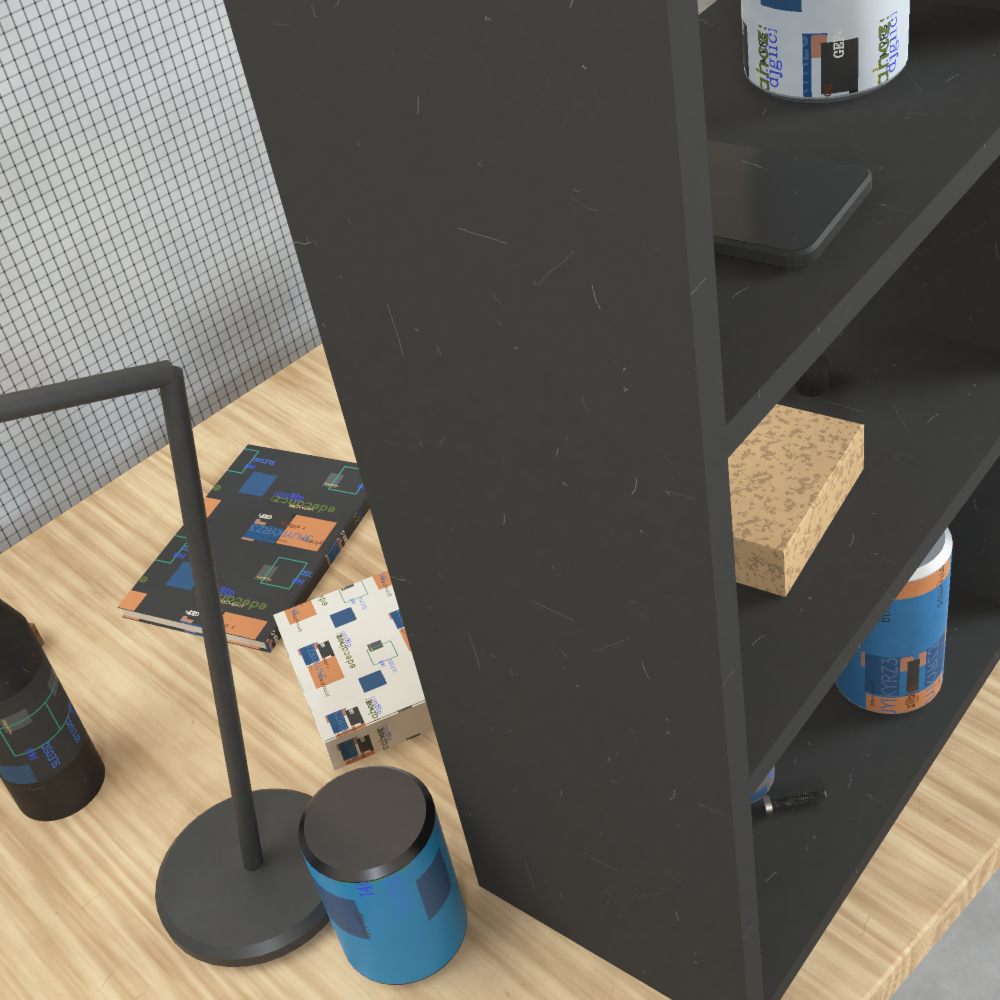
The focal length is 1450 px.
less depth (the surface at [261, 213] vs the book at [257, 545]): the book at [257, 545]
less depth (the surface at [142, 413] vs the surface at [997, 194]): the surface at [997, 194]
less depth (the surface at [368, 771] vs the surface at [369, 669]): the surface at [368, 771]
